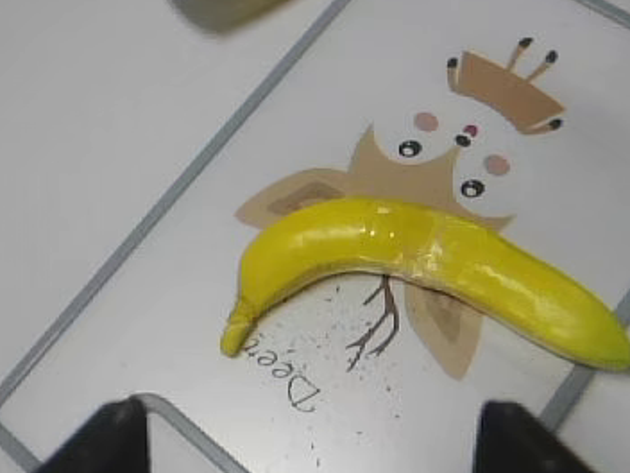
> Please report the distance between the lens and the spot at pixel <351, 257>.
around 40.6 centimeters
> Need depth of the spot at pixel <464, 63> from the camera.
around 46.0 centimeters
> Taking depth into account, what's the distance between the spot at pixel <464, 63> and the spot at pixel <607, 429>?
around 19.4 centimeters
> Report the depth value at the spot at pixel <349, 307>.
around 42.5 centimeters
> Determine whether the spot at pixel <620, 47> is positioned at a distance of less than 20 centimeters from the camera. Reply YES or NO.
NO
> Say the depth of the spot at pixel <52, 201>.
around 47.8 centimeters
